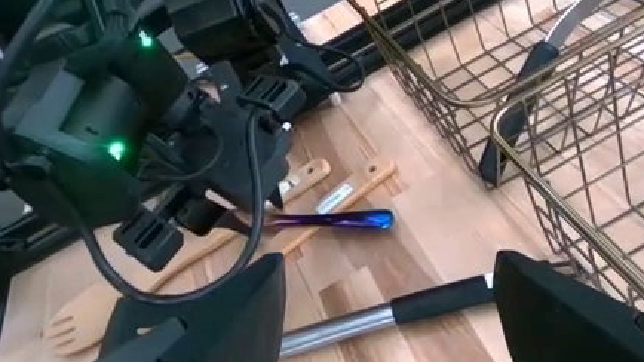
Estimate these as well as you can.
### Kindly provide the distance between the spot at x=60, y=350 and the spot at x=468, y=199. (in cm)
I get 38.4 centimeters.

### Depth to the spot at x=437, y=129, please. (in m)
The spot at x=437, y=129 sits about 0.438 meters away.

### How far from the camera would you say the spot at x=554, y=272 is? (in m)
Around 0.090 meters.

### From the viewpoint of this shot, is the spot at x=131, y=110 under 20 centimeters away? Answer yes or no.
no

